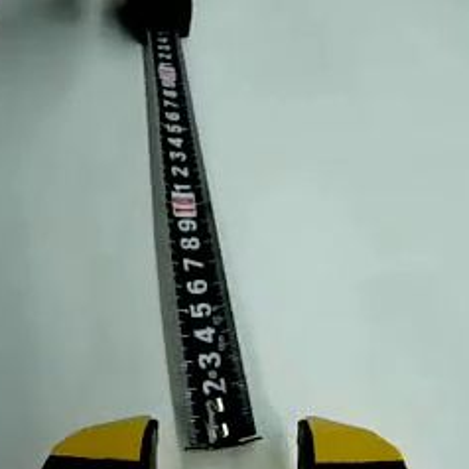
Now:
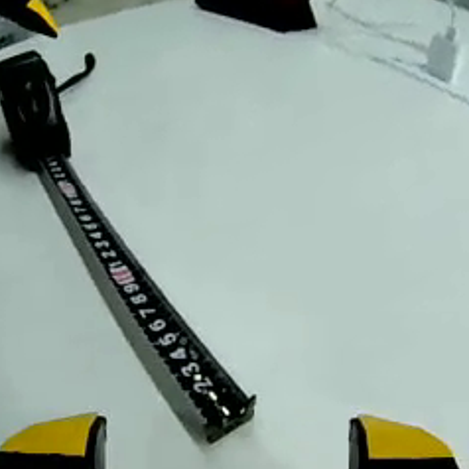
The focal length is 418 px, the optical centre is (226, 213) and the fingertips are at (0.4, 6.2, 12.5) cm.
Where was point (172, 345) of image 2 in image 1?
[202, 320]
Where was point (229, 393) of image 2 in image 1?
[238, 411]
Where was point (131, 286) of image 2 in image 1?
[187, 223]
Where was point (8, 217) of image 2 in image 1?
[93, 90]
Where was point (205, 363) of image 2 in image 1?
[229, 361]
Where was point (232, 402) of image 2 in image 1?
[235, 424]
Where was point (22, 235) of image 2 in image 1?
[100, 115]
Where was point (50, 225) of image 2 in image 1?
[133, 111]
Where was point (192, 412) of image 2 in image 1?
[186, 415]
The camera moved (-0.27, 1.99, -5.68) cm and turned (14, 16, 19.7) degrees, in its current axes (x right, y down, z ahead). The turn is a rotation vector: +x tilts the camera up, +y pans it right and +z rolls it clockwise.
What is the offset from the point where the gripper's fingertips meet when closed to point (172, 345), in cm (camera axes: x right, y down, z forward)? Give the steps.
In image 1: (202, 320)
Lens distortion: small
Without the rotation = (202, 320) rotated by (-14, -16, -19.7) degrees = (137, 469)
Shift in y = 469 − 345 = 124 px
Pixels from centre = 469 − 213 = 256 px
Depth = (focal length × move down − pixels from centre × move ahead) / shift = (418 × 1.99 − 256 × (-5.68)) / 124 = (831.82 − (-1454.08)) / 124 = 2285.9 / 124 = 18.4 cm
Right of the camera ≈ -2.5 cm
Down from the camera ≈ 6.1 cm
Offset = (right, down, depth) − fingertips = (-2.5, 6.1, 18.4) − (0.4, 6.2, 12.5) = (-2.9, -0.1, 5.9) cm
Between the fingers? no
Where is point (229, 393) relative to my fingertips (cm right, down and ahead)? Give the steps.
In image 1: (238, 411)
Lens distortion: large, but it has little effect on this depth
Without the rotation = (238, 411) rotated by (-14, -16, -19.7) degrees = (212, 559)
Shift in y = 559 − 393 = 166 px
Pixels from centre = 559 − 213 = 346 px
Depth = (focal length × move down − pixels from centre × move ahead) / shift = (418 × 1.99 − 346 × (-5.68)) / 166 = (831.82 − (-1965.28)) / 166 = 2797.1 / 166 = 16.8 cm
Right of the camera ≈ 0.1 cm
Down from the camera ≈ 7.8 cm
Offset = (right, down, depth) − fingertips = (0.1, 7.8, 16.8) − (0.4, 6.2, 12.5) = (-0.3, 1.6, 4.3) cm
Between the fingers? no
